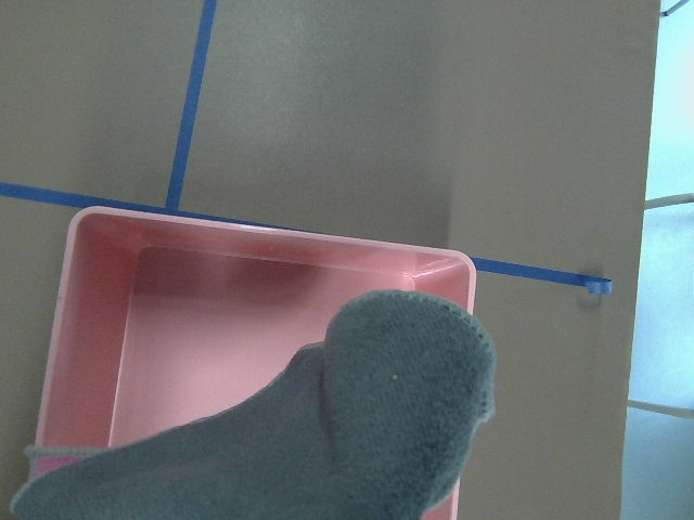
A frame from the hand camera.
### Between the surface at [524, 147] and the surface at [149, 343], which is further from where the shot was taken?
Between the surface at [149, 343] and the surface at [524, 147], the more distant from the lens is the surface at [524, 147].

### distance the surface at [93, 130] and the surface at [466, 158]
The Euclidean distance from the surface at [93, 130] to the surface at [466, 158] measures 0.302 meters.

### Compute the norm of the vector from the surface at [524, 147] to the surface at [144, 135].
The 3D distance between the surface at [524, 147] and the surface at [144, 135] comes to 0.316 meters.

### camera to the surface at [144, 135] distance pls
Seen from the camera, the surface at [144, 135] lies at a depth of 0.394 meters.

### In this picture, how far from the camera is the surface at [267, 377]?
The surface at [267, 377] lies at roughly 0.388 meters from the camera.

